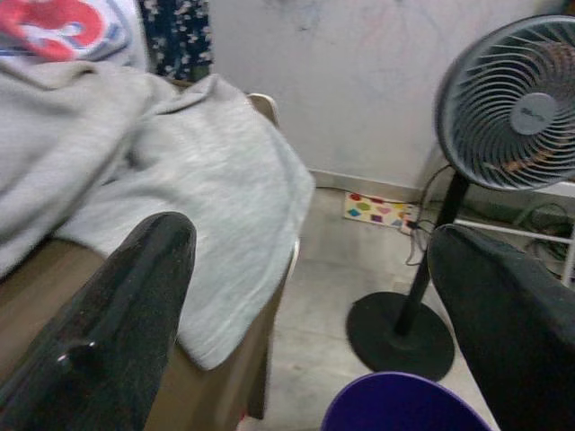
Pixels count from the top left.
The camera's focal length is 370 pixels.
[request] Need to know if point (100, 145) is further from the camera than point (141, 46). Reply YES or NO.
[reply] NO
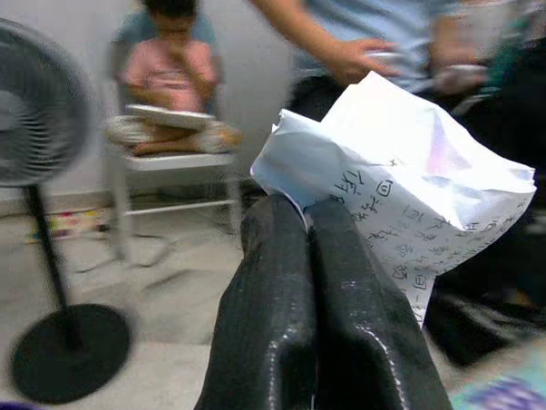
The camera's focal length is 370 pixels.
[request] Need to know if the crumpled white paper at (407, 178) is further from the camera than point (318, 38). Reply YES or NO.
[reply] NO
